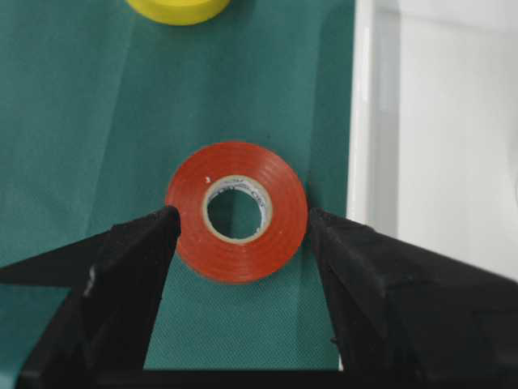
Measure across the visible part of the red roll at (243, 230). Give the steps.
Physical size ≈ 7.5 cm
Opposite edges: (222, 143), (255, 281)
Size in pixels = √((255 - 222)² + (281 - 143)²) = 142 px
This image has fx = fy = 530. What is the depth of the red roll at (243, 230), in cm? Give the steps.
Depth = focal length × physical size / size in pixels = 530 × 7.5 / 142 = 28.0 cm
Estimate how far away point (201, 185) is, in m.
0.27
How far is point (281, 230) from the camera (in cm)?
27.4
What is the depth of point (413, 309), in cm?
8.2
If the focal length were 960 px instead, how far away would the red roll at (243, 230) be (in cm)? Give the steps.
Depth = focal length × physical size / size in pixels = 960 × 7.5 / 142 = 50.7 cm
